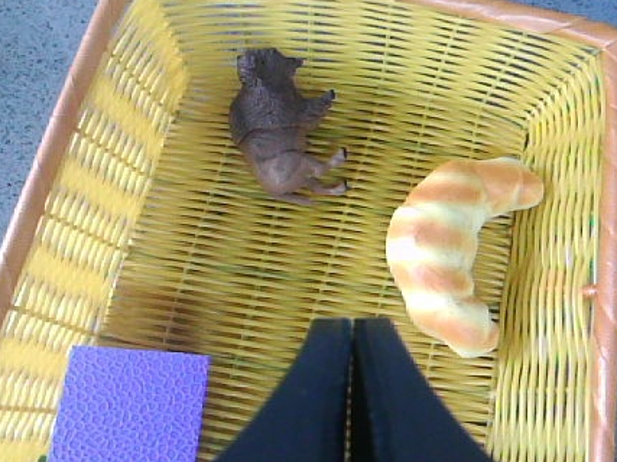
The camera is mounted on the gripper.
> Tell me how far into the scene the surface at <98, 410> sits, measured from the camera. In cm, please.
32.0 centimetres.
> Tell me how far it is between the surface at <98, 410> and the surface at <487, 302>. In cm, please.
20.6 centimetres.
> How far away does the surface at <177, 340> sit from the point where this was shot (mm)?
390 millimetres.
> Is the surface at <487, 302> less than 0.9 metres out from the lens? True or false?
True.
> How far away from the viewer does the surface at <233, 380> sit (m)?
0.384 metres.
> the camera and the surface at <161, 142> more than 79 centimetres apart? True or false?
False.
